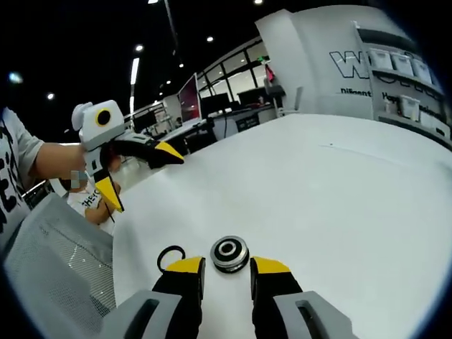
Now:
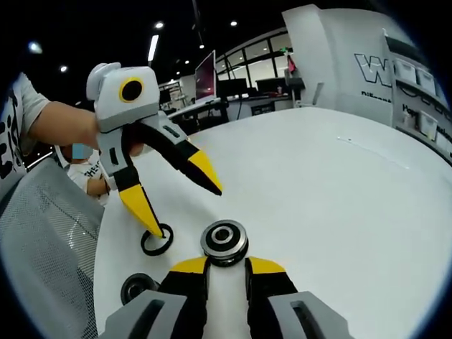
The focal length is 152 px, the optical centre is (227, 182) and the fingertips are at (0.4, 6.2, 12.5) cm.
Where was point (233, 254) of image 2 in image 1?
[237, 262]
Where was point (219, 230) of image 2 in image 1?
[224, 244]
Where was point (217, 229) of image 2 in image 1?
[223, 244]
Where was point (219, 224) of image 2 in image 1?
[224, 240]
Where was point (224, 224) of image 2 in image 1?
[228, 239]
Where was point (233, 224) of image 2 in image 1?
[235, 239]
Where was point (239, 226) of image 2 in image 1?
[240, 240]
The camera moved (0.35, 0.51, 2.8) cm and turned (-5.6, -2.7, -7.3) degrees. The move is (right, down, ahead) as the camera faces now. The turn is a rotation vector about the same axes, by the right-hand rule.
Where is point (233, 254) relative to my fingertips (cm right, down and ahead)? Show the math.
Same point in image 1: (237, 262)
Lens distortion: too large to triangulate
Estimated depth: about 11.4 cm
Right of the camera: about 0.5 cm
Down from the camera: about 5.8 cm
Offset = (right, down, depth) - fingertips = (0.5, 5.8, 11.4) - (0.4, 6.2, 12.5) = (0.1, -0.4, -1.1) cm
If I closed now, would that point be between the fingertips? yes
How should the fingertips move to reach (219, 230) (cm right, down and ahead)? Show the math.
Same point in image 1: (224, 244)
Lens distortion: small
Without the rotation = (224, 244) rotated by (5.6, 2.7, 7.3) degrees = (224, 227)
Disparity in x = 224 - 219 = 5 px, too small to triangulate
Estimated depth: about 13.4 cm
Right of the camera = (x - centre x) * depth / focal length = (219 - 227) * 13.4 / 152 = -0.7 cm
Down from the camera = (y - centre y) * depth / focal length = (230 - 182) * 13.4 / 152 = 4.2 cm
Offset = (right, down, depth) - fingertips = (-0.7, 4.2, 13.4) - (0.4, 6.2, 12.5) = (-1.1, -2.0, 0.9) cm
If I closed now, would that point be between the fingertips? no
